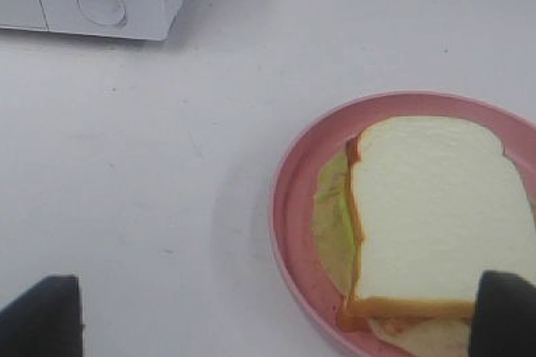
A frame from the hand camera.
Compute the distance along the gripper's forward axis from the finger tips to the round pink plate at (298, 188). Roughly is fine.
29 centimeters.
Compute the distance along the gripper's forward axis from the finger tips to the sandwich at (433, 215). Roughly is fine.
24 centimeters.
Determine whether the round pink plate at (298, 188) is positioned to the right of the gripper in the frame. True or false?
true
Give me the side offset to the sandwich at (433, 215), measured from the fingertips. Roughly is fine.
It's 9 centimeters right.
